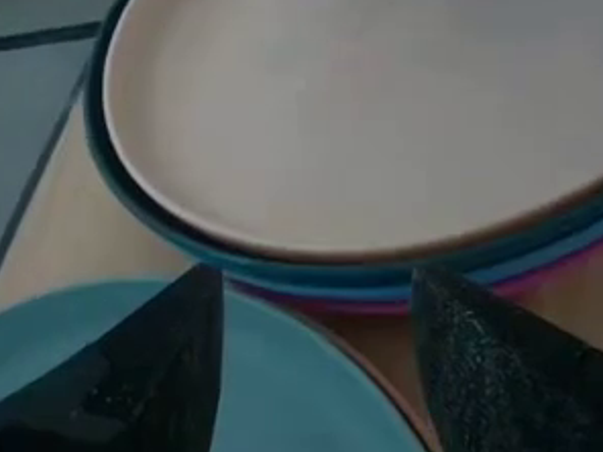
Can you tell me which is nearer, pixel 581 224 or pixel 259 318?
pixel 581 224

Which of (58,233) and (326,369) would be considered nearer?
(326,369)

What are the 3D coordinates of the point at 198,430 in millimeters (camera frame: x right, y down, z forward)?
(-13, 26, 86)

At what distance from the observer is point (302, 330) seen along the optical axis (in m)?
0.170

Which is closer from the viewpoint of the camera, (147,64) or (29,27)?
(147,64)

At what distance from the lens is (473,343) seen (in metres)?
0.084

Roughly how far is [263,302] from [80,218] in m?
0.131

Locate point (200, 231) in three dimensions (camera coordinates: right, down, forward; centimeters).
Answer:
(-2.8, 0.1, 18.0)

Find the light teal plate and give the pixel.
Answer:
(294, 442)

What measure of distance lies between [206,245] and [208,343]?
0.295 feet

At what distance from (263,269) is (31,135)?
5.779 ft

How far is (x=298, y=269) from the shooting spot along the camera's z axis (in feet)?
0.545

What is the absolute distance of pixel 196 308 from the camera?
87 mm

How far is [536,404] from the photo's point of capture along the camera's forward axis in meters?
0.071

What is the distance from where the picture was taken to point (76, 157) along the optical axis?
290mm

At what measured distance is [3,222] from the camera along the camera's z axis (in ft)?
5.253

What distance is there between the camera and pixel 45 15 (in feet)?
6.825
